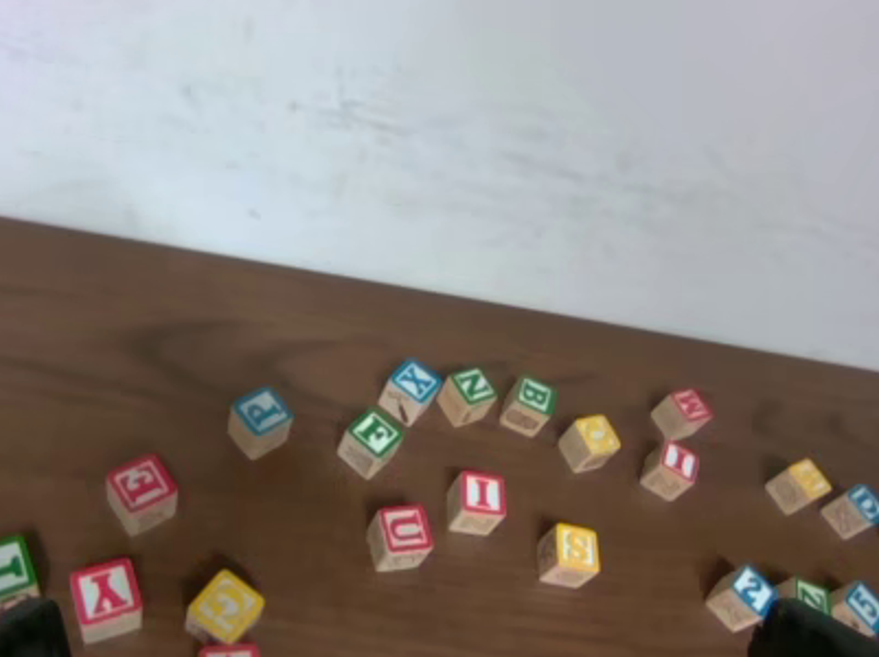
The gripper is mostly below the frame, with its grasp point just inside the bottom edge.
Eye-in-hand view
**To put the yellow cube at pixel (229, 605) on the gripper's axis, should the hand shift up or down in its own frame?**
It's down.

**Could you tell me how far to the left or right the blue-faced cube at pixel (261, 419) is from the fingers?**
Around 3.6 in to the left.

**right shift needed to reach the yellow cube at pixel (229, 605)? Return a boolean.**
False

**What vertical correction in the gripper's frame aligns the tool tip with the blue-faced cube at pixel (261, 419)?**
Move 5.7 in down.

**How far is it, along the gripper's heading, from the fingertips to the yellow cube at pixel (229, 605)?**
It's 8.7 in.

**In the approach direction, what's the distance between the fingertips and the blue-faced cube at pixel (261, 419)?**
12.9 in ahead.

